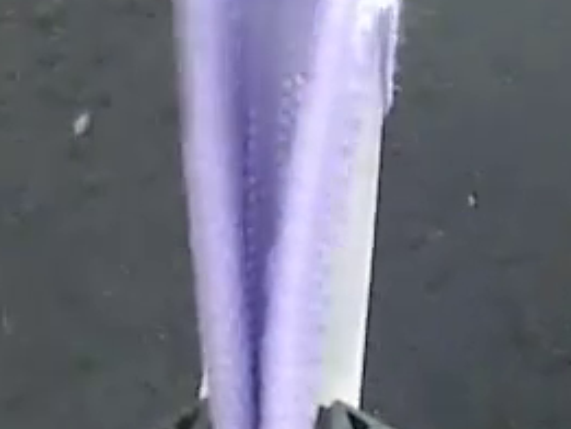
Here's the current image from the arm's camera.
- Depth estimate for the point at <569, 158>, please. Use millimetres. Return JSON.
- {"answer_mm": 361}
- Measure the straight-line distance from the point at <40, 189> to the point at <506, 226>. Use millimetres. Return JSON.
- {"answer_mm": 159}
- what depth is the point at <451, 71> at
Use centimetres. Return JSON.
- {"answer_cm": 38.0}
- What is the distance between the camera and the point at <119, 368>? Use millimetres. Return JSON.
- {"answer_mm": 297}
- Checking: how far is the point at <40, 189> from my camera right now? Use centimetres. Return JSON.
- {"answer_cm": 33.3}
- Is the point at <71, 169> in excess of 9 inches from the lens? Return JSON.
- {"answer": true}
